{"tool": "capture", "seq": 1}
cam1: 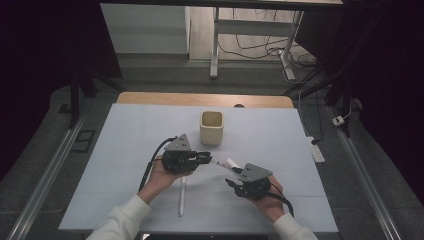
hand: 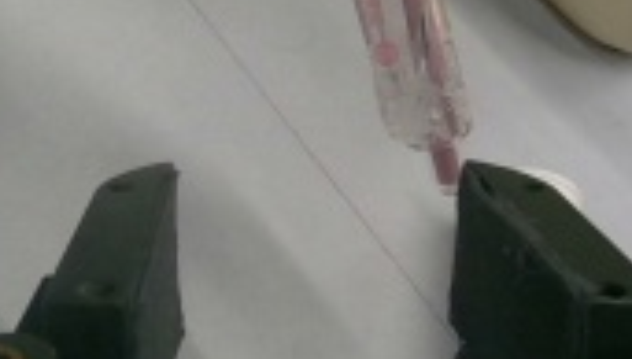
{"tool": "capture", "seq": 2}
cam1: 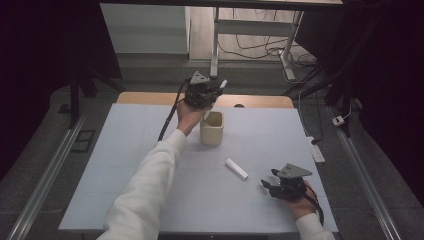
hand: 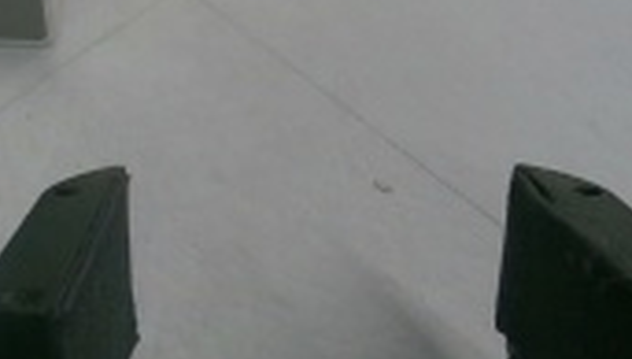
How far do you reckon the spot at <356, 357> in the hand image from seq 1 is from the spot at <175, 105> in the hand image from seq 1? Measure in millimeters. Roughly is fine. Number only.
70
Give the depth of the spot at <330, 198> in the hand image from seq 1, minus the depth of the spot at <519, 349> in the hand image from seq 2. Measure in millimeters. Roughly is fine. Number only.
88
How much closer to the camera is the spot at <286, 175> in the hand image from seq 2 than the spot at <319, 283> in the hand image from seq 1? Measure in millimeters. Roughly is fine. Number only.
36
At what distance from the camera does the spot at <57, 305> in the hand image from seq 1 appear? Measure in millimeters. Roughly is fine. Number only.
70
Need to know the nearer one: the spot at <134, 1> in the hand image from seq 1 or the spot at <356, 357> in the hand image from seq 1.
spot at <356, 357> in the hand image from seq 1
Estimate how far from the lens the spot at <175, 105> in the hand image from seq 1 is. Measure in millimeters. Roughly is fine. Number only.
185
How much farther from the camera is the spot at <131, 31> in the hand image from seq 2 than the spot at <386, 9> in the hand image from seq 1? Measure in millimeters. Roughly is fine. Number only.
25
